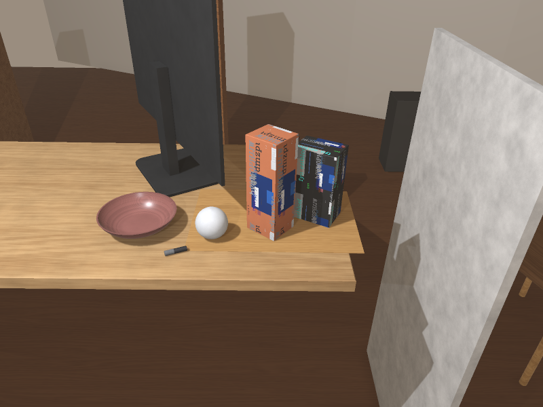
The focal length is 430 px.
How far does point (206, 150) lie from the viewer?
2.899 feet

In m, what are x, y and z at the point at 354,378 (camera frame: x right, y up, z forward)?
(0.327, -0.691, 1.682)

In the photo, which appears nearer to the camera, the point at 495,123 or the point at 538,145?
the point at 538,145

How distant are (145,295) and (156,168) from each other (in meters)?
1.111

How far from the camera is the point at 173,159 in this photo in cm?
106.6

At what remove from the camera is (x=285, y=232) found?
2.967 ft

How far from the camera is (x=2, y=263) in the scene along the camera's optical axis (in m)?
0.808

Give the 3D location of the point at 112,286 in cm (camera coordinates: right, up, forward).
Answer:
(-29.5, -15.4, 79.1)

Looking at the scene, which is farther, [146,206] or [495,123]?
[146,206]

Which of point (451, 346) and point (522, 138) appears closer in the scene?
point (522, 138)

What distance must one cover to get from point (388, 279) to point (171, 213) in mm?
880

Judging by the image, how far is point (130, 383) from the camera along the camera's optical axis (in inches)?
64.89

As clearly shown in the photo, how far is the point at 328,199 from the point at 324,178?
0.050 metres

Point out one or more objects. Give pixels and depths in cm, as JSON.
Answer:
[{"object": "battery", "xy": [175, 250], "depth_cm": 83.5}, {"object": "monitor", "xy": [178, 90], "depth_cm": 93.0}, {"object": "bowl", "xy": [136, 214], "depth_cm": 94.6}, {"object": "box", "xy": [320, 180], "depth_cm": 87.4}]

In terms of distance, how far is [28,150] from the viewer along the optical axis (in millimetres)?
1215

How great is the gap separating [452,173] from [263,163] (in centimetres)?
47.3

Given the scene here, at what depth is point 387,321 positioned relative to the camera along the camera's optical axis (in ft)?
4.897

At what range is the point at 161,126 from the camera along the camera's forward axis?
3.363 feet
